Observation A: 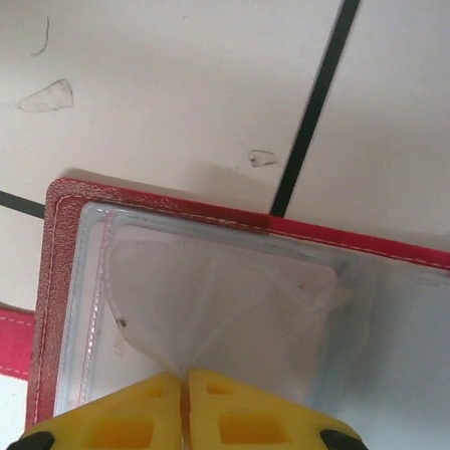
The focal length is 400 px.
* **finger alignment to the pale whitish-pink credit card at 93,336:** Left by 2.5 centimetres / up by 0.0 centimetres
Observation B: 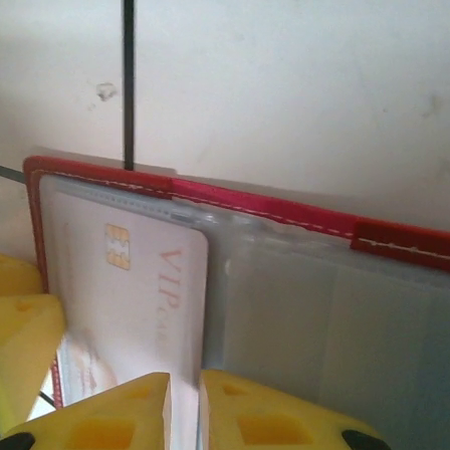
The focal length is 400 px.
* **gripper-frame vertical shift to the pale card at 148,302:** Up by 1.2 centimetres
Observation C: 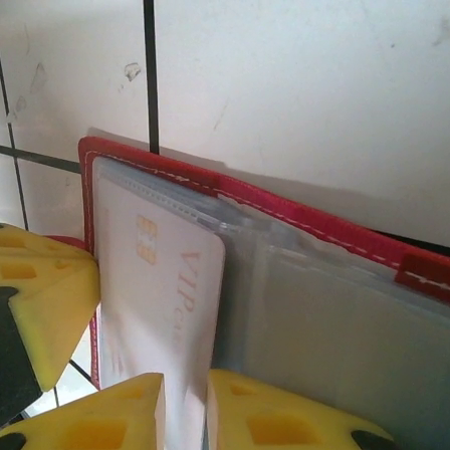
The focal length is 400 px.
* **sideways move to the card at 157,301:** Left by 0.7 centimetres
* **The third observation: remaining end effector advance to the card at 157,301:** 2.0 centimetres
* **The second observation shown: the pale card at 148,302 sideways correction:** Left by 1.0 centimetres
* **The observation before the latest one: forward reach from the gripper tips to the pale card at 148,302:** 2.0 centimetres
